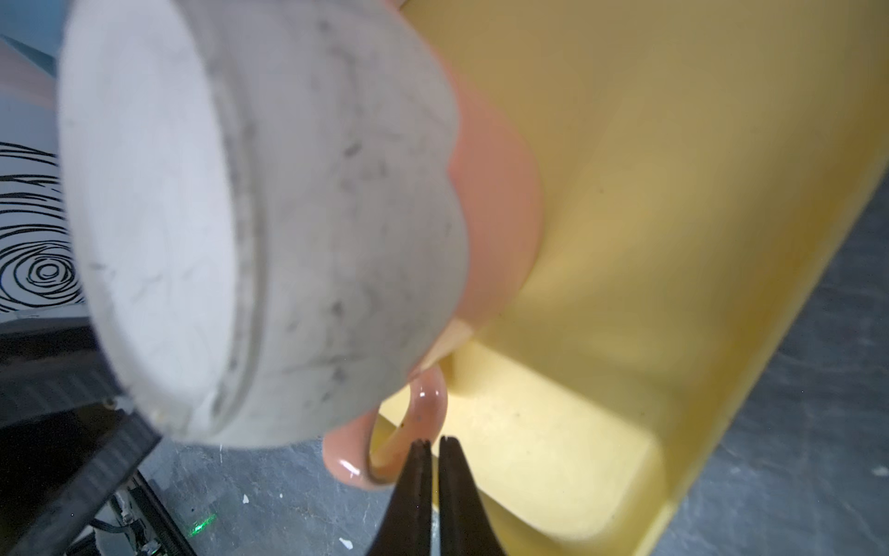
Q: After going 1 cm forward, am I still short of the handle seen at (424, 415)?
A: Yep.
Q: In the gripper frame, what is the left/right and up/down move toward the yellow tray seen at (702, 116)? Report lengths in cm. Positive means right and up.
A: (7.3, 8.6)
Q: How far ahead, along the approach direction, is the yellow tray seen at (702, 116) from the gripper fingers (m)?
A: 0.030
